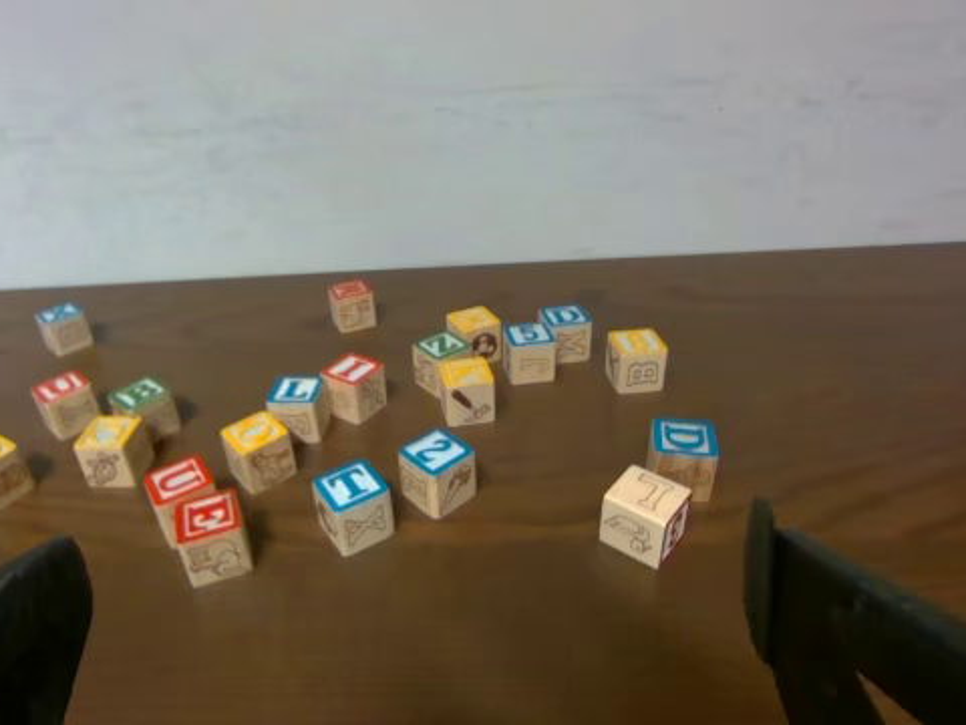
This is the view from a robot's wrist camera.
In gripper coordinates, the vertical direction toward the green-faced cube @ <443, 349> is down.
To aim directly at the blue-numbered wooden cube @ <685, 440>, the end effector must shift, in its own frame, down.
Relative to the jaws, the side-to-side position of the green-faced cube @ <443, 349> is 18 mm right.
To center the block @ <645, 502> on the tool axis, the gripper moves 105 mm right and 112 mm down.
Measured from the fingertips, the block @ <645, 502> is 232 mm away.
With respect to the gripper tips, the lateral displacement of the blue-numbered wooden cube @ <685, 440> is 138 mm right.
